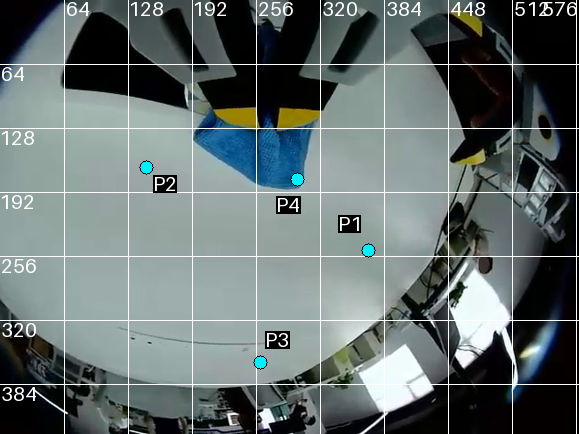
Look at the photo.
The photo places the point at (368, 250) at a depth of 26.4cm.
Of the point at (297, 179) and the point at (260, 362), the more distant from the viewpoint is the point at (260, 362).
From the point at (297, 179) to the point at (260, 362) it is 53.7cm.
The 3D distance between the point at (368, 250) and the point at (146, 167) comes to 29.6cm.
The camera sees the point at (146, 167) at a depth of 12.2cm.
